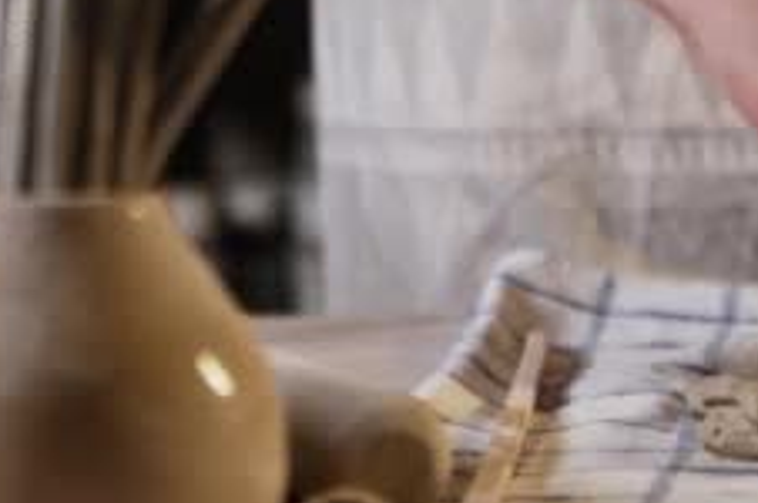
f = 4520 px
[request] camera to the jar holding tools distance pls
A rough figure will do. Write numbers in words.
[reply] One hundred eleven centimetres
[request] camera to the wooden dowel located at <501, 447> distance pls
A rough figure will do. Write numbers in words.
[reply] One hundred thirty-two centimetres
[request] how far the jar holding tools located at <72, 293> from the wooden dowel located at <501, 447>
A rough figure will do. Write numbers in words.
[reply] Twenty-four centimetres
